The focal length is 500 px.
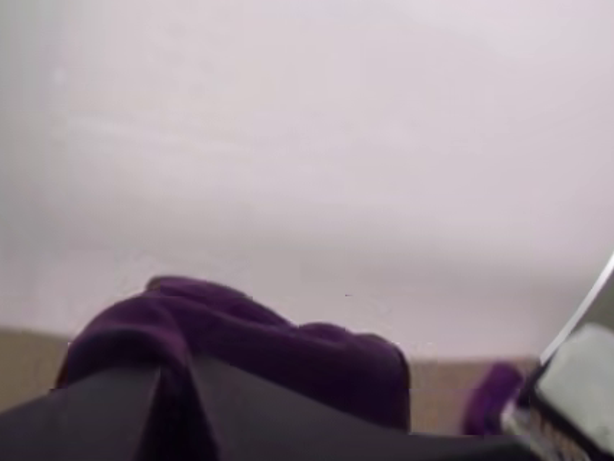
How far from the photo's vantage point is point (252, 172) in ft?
2.209

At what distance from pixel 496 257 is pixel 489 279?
5.3cm

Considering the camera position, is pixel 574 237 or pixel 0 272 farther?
pixel 574 237

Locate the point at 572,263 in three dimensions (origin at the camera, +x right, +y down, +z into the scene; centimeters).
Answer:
(64.2, 7.4, 106.6)

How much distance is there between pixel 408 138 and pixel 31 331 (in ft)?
1.938

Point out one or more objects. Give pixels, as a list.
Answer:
- dark t-shirt [237, 340]

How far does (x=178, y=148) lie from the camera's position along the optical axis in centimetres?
61.9

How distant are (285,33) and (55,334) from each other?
47.9cm

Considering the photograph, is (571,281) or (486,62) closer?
(486,62)

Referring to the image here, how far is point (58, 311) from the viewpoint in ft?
2.273

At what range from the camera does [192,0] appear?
523 millimetres

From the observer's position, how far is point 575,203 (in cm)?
95.1

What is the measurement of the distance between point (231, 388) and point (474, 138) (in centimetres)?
77.3

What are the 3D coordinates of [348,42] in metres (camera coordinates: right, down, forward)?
(0.064, -0.240, 0.616)

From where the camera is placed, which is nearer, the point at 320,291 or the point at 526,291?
the point at 320,291

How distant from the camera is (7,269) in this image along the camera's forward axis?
24.63 inches

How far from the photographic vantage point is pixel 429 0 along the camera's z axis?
618mm

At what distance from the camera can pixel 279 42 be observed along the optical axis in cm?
58.6
